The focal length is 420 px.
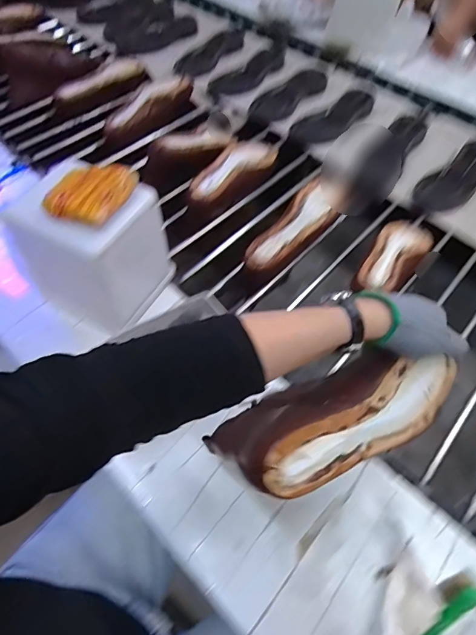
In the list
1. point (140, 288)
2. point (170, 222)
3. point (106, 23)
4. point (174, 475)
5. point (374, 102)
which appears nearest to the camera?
point (174, 475)

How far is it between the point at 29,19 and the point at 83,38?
165mm

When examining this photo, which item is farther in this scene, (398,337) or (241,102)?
(241,102)

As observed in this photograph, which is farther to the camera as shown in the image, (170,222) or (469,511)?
(170,222)

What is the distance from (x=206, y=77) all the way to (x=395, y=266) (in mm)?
789

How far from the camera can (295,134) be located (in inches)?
37.49

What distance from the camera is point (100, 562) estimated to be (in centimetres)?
52.5

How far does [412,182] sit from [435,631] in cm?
79.9

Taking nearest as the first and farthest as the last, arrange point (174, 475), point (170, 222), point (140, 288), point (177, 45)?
point (174, 475)
point (140, 288)
point (170, 222)
point (177, 45)

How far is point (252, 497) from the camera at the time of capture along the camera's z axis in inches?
19.00

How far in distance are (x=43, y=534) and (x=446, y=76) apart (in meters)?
1.31

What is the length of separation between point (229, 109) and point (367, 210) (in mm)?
458

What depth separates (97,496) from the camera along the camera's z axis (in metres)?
0.56

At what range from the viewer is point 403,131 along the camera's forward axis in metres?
0.93

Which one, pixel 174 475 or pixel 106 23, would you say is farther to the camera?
pixel 106 23

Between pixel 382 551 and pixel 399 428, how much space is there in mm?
161

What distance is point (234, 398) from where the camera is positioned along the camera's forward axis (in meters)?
0.35

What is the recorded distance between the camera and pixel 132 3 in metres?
1.41

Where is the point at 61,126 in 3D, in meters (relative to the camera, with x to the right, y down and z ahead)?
(-0.411, -0.445, 0.983)

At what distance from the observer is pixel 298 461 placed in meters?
0.36

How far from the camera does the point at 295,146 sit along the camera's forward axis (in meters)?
0.93

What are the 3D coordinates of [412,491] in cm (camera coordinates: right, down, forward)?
(20.3, 20.2, 49.1)

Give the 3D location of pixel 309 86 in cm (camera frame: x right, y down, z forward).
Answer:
(17.8, -57.8, 105.5)
